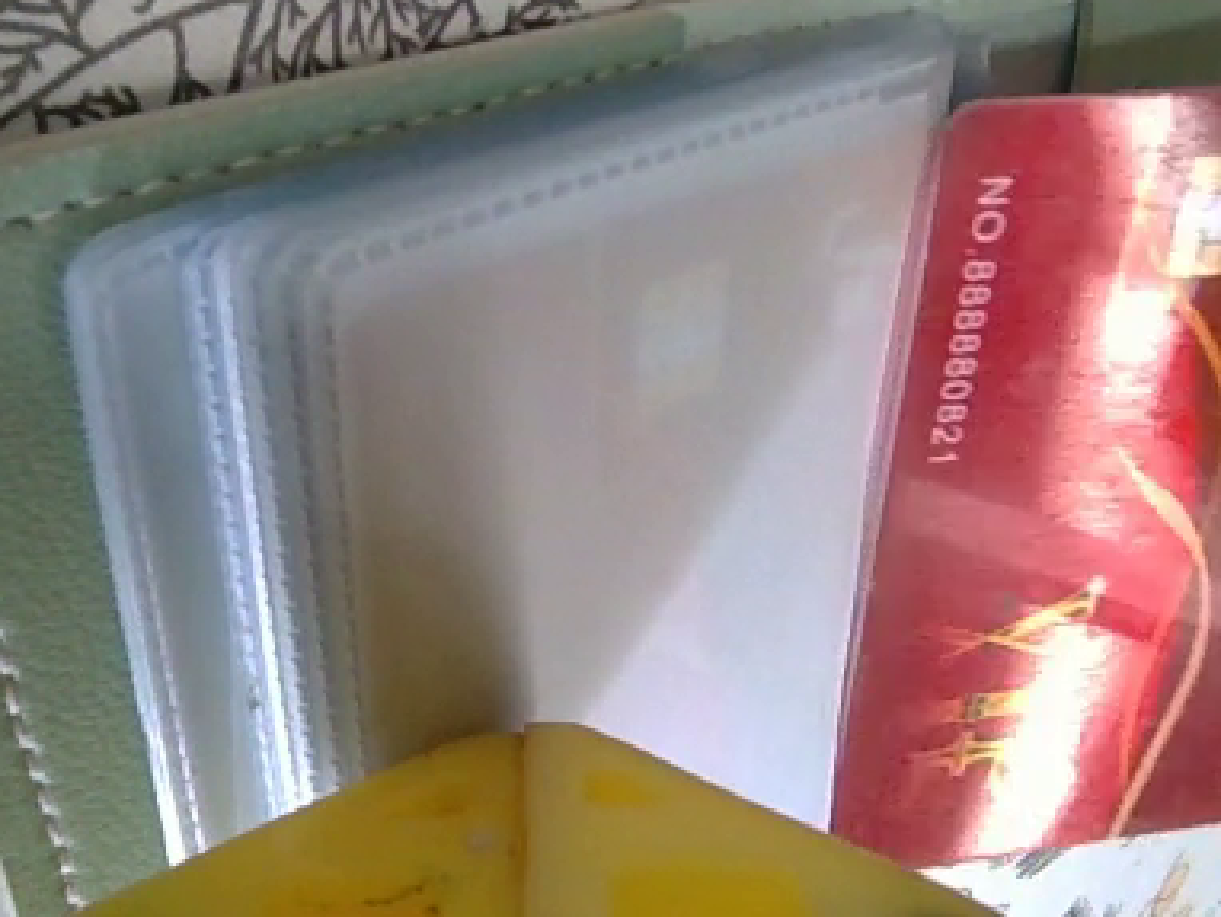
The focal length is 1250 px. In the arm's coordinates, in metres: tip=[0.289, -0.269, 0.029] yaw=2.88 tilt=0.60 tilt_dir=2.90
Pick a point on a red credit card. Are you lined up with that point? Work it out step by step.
Red credit card: at (1171, 279)
Where the gripper would land if lowered straight down: (425, 684)
Error right in the image ≈ 0.061 m
Error up in the image ≈ 0.030 m
Image right, in the arm's axes = (cos(yaw), sin(yaw)) = (cos(2.88), sin(2.88)) = (-0.966, 0.259)
Image up, in the arm's axes = (-sin(yaw), cos(yaw)) = (-0.259, -0.966)
Move = error right × image right + error up × image up = 0.061 × (-0.966, 0.259) + 0.030 × (-0.259, -0.966) = (-0.067, -0.013) m
New position = tip + move = (0.289, -0.269) + (-0.067, -0.013) = (0.222, -0.282) m
Distance to move = √((-0.067)² + (-0.013)²) = 0.068 m
Lined up (within 0.02 m)? 0.068 ≥ 0.02, so no
